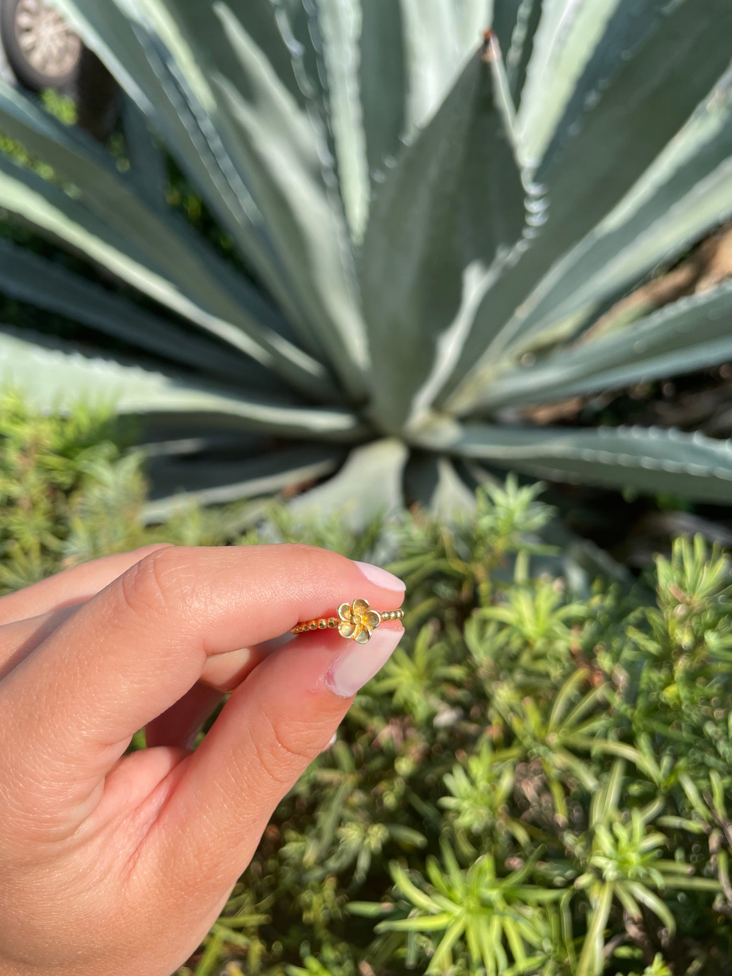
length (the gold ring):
19 millimeters
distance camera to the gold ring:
153 millimeters
